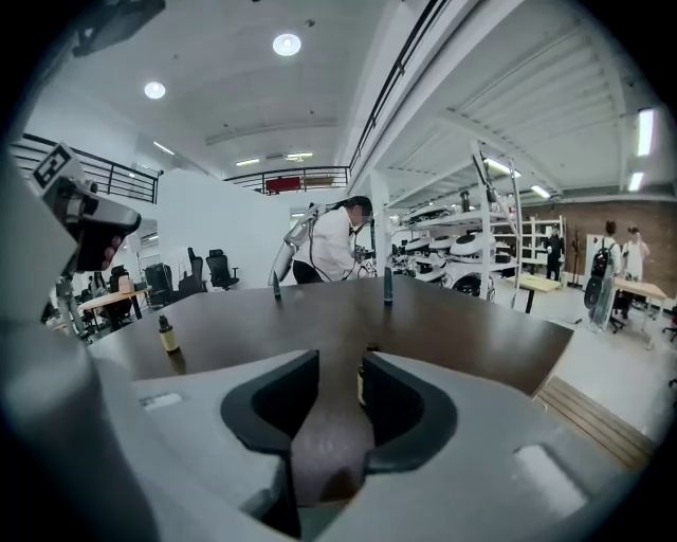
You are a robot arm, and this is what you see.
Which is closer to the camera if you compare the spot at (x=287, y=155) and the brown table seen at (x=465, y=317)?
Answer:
brown table seen at (x=465, y=317)
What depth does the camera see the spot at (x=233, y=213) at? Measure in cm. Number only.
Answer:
319.8
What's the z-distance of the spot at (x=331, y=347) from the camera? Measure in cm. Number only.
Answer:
26.2
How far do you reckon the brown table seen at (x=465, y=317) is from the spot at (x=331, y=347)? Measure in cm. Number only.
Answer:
30.5
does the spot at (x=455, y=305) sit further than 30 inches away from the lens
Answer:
No
